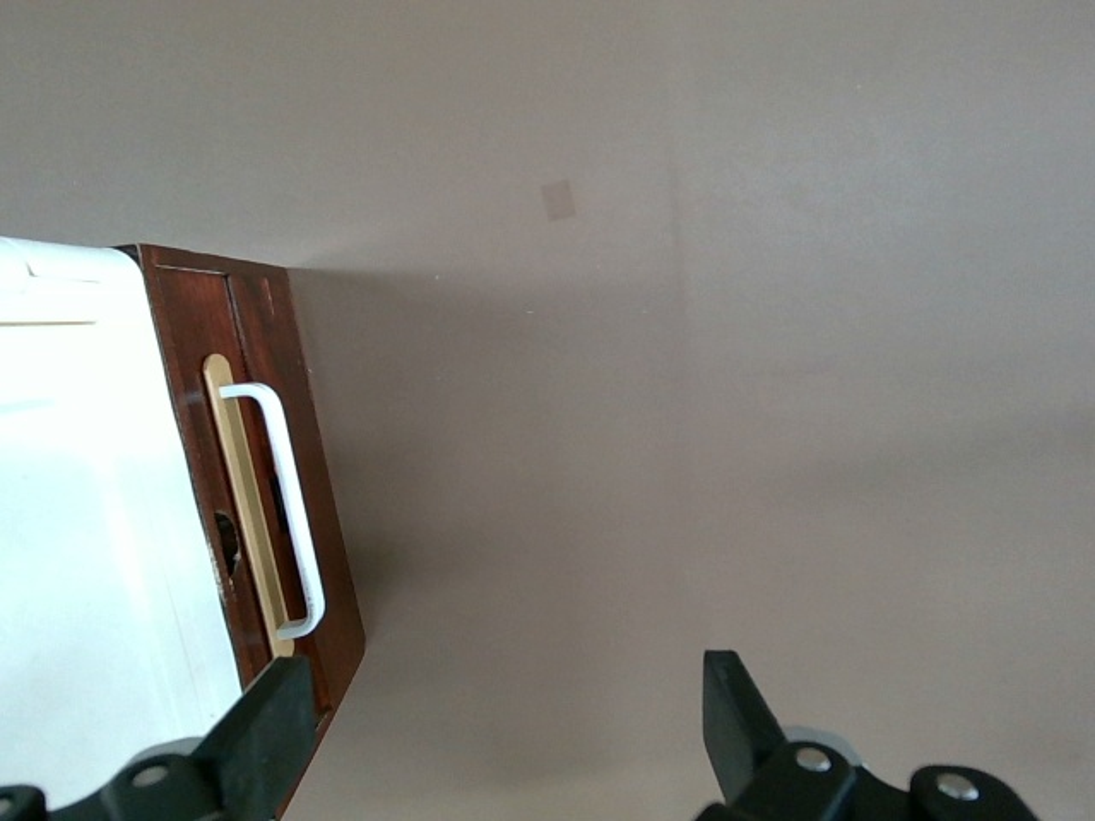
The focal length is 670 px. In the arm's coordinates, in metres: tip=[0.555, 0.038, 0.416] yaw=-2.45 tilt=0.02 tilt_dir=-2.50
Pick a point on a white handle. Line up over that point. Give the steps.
White handle: pixel (264, 394)
Where the gripper would land: (528, 400)
Offset right in the image: about -0.163 m
Offset up in the image: about 0.027 m
Image right, in the arm's axes = (cos(yaw), sin(yaw)) = (cos(-2.45), sin(-2.45)) = (-0.770, -0.638)
Image up, in the arm's axes = (-sin(yaw), cos(yaw)) = (0.638, -0.770)
Move = offset right * image right + offset up * image up = -0.163 * (-0.770, -0.638) + 0.027 * (0.638, -0.770) = (0.143, 0.083) m
New position = tip + move = (0.555, 0.038) + (0.143, 0.083) = (0.698, 0.121) m
Length of the move = sqrt(0.143^2 + 0.083^2) = 0.165 m
Lined up already (within 0.02 m)? 0.165 >= 0.02, so no
